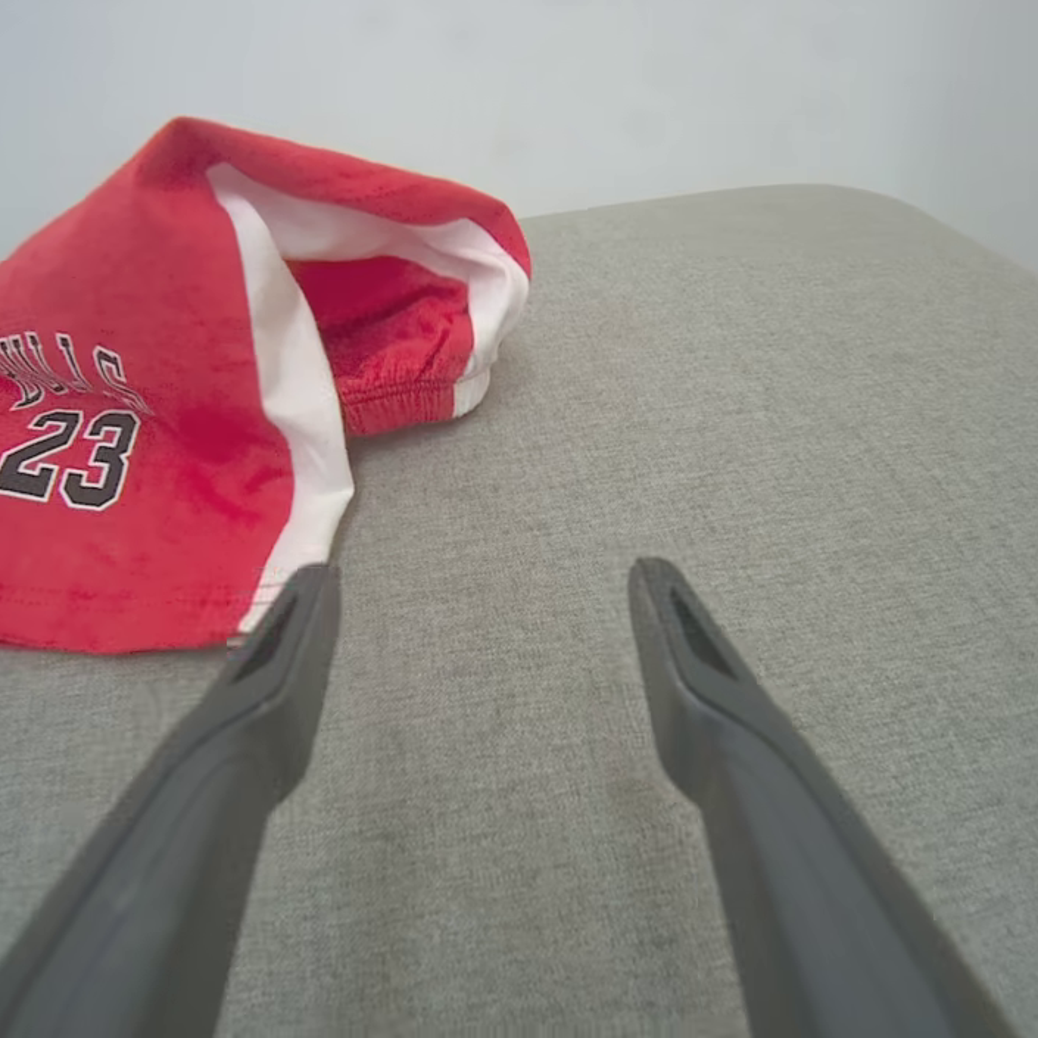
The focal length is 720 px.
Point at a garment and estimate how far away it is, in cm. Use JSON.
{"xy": [93, 417], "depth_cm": 21.4}
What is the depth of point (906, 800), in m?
0.15
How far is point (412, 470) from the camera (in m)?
0.23
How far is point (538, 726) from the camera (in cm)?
16.6
